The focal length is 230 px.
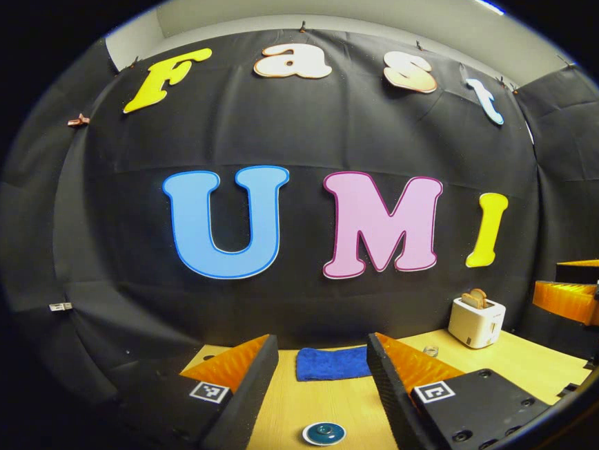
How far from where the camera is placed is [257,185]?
50.7 centimetres

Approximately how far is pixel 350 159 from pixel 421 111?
1.098 ft

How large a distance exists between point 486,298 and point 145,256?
1.16m

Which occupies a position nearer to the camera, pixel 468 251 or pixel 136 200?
pixel 136 200

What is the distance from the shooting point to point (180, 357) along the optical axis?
577 mm

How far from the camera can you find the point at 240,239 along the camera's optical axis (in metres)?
0.52

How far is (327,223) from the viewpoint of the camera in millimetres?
530

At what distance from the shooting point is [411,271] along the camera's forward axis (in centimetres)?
54.5

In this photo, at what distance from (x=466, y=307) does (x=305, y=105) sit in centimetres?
85.2

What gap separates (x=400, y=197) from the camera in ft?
1.71

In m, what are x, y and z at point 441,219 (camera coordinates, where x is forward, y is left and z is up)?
(0.533, -0.406, 0.022)

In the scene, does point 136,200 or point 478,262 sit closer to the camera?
point 136,200

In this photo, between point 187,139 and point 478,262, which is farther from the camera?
point 478,262

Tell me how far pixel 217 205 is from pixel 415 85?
0.76m

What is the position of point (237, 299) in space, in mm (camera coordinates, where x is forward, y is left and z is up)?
(550, 175, -229)

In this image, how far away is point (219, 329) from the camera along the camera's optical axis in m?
0.59

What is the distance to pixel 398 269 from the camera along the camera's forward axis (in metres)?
0.54

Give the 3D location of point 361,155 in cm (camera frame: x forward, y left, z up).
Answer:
(52.4, -15.8, 20.5)

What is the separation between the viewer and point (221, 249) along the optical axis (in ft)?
1.69

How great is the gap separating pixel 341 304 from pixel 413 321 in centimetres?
29.0

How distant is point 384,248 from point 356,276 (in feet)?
0.36
